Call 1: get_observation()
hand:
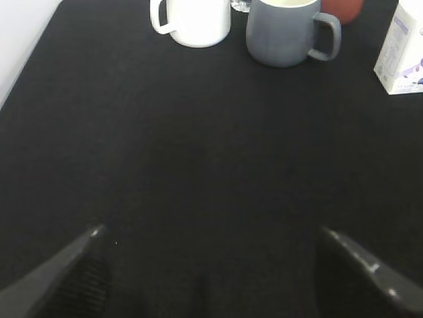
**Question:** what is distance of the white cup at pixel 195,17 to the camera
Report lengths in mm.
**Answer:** 476 millimetres

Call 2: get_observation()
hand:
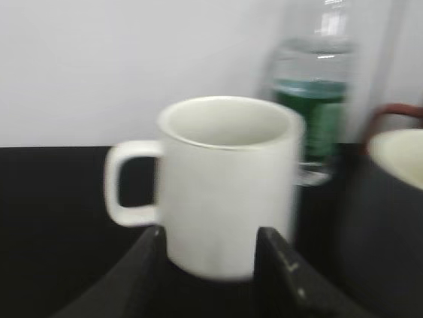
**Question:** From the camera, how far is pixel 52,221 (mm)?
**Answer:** 334 millimetres

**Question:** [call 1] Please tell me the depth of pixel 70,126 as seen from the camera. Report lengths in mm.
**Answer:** 415 millimetres

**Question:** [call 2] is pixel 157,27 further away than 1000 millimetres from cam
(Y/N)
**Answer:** N

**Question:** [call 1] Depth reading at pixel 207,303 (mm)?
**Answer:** 284 millimetres

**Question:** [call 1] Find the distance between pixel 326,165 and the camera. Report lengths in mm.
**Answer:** 370 millimetres

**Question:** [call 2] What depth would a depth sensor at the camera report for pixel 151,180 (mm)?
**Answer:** 407 millimetres

